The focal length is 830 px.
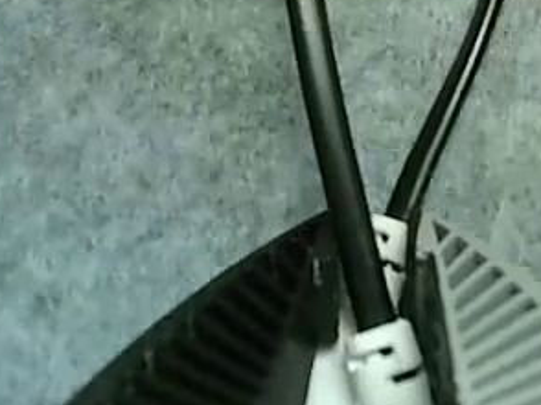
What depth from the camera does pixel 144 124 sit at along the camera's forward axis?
0.170m

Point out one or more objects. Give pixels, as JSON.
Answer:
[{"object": "white two-prong plug", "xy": [372, 385]}]

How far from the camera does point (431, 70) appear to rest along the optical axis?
15.7cm

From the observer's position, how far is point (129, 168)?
0.169 meters

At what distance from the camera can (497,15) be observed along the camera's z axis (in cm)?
15.1

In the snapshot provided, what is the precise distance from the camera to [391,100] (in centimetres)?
15.8

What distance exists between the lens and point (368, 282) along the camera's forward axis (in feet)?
0.386

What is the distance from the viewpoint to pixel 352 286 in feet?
0.389

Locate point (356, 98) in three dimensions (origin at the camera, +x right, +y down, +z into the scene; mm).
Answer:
(16, -20, 160)

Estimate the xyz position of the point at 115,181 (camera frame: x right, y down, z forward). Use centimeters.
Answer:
(-3.0, -0.4, 16.9)

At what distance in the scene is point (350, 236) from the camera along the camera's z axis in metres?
0.119
